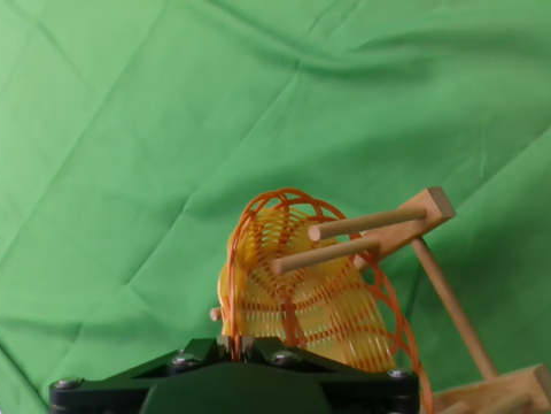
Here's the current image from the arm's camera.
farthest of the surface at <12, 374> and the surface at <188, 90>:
The surface at <12, 374>
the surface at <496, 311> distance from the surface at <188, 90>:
34.0 cm
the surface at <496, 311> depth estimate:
36.4 cm
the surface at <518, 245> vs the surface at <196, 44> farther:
The surface at <196, 44>
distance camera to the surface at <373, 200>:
41.2 cm
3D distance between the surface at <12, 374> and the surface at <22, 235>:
18.1 cm
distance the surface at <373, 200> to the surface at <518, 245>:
10.5 cm
